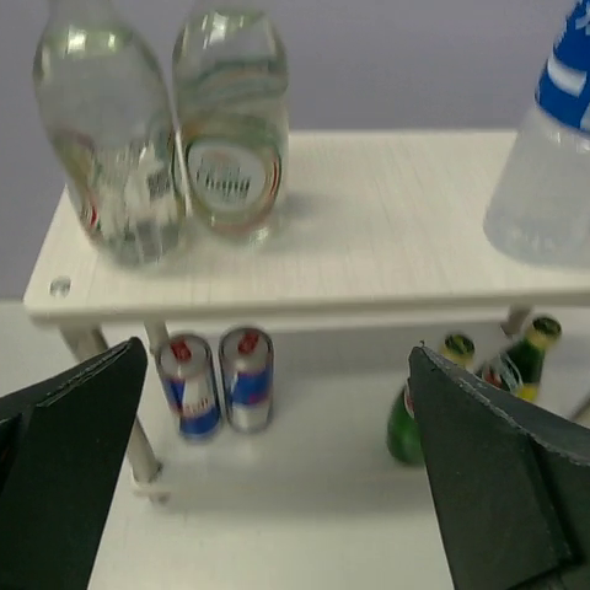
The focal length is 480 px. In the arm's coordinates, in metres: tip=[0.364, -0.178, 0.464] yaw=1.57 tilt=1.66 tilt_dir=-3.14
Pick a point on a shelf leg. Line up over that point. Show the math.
Shelf leg: at (87, 343)
Where the gripper would land: (270, 486)
Gap right in the image: about -0.127 m
Gap up in the image: about 0.110 m
Image right, in the arm's axes = (cos(yaw), sin(yaw)) = (cos(1.57), sin(1.57)) = (0.001, 1.000)
Image up, in the arm's axes = (-sin(yaw), cos(yaw)) = (-1.000, 0.001)
Move = gap right * image right + gap up * image up = -0.127 * (0.001, 1.000) + 0.110 * (-1.000, 0.001) = (-0.110, -0.127) m
Target = tip + move = (0.364, -0.178) + (-0.110, -0.127) = (0.254, -0.305) m
Distance to move = sqrt((-0.110)^2 + (-0.127)^2) = 0.168 m
Lined up before moving (within 0.02 m)? 0.168 >= 0.02, so no
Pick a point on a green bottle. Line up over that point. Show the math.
Green bottle: at (403, 445)
Where the gripper would land: (270, 486)
Gap right in the image: about 0.131 m
Gap up in the image: about 0.142 m
Image right, in the arm's axes = (cos(yaw), sin(yaw)) = (cos(1.57), sin(1.57)) = (0.001, 1.000)
Image up, in the arm's axes = (-sin(yaw), cos(yaw)) = (-1.000, 0.001)
Move = gap right * image right + gap up * image up = 0.131 * (0.001, 1.000) + 0.142 * (-1.000, 0.001) = (-0.142, 0.131) m
Target = tip + move = (0.364, -0.178) + (-0.142, 0.131) = (0.222, -0.047) m
Distance to move = sqrt((-0.142)^2 + 0.131^2) = 0.193 m
Lined up before moving (within 0.02 m)? 0.193 >= 0.02, so no
